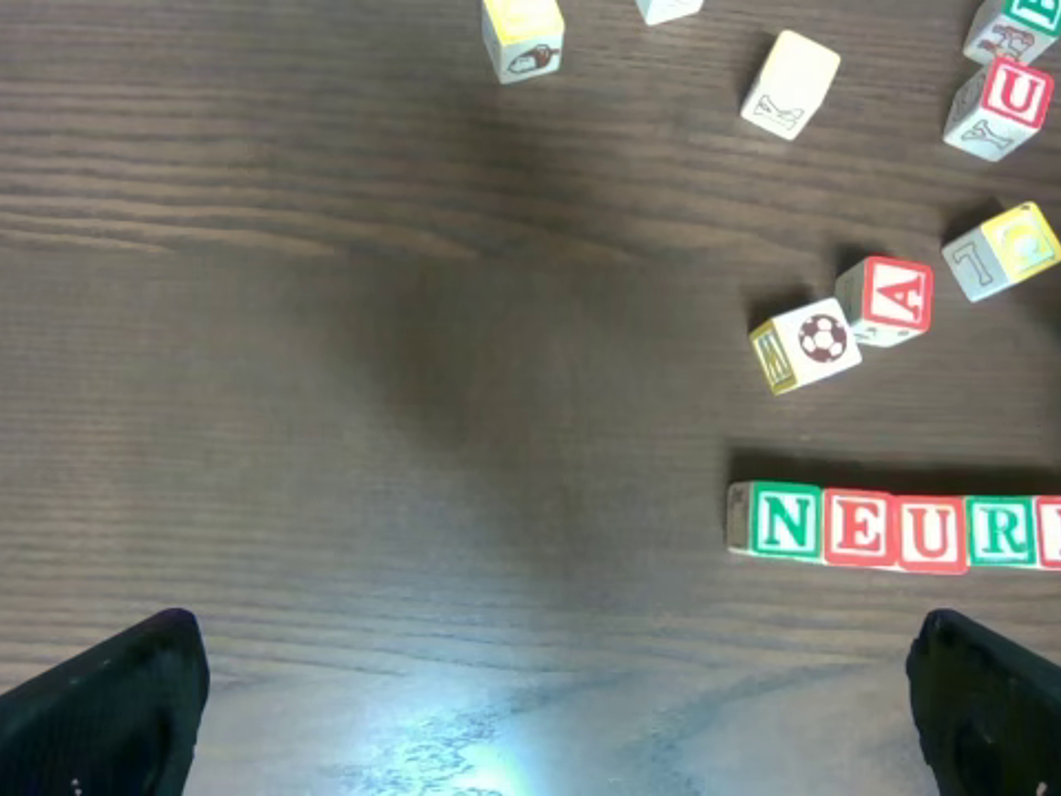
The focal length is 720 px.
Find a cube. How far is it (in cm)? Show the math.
Location: (783, 100)
Opposite edges: (761, 71), (821, 101)
Apparent size = sqrt((821 - 761)**2 + (101 - 71)**2) = 67 px
Real size ~ 3.0 cm
Depth = focal length * real size / apparent size = 720 * 3.0 / 67 = 32.2 cm
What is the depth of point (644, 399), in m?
0.32
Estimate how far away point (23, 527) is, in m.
0.29
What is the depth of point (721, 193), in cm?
34.0
